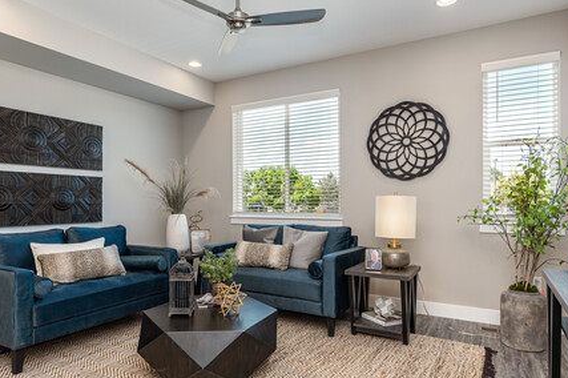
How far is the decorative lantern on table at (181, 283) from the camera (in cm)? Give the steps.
Edges: (182, 257), (181, 315)
Real size ≈ 38.8 cm
Size in pixels = sqrt((182 - 181)^2 + (315 - 257)^2) = 58 px
Focal length ≈ 390 px
Depth = focal length * real size / size in pixels = 390 * 38.8 / 58 = 260.9 cm
